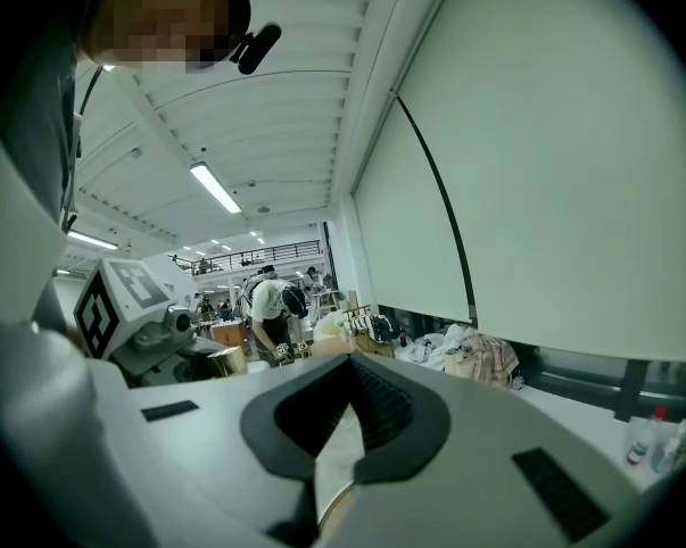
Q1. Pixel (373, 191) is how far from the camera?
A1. I'd estimate 1964 mm.

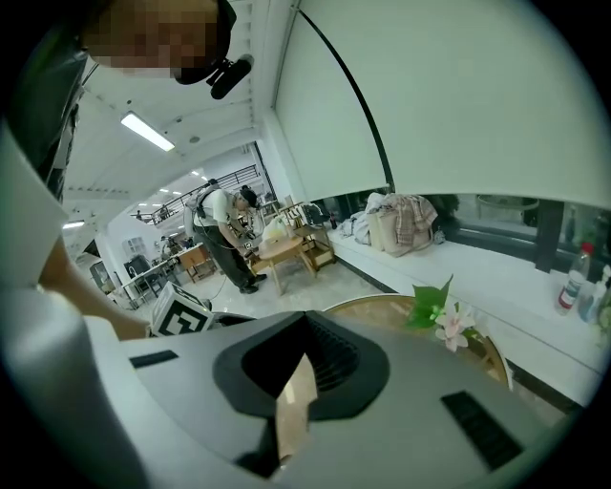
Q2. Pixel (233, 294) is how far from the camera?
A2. I'd estimate 1918 mm.

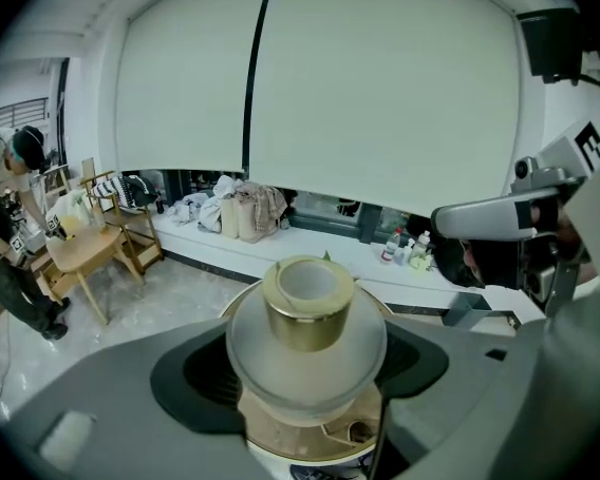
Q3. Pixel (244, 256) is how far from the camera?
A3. I'd estimate 1029 mm.

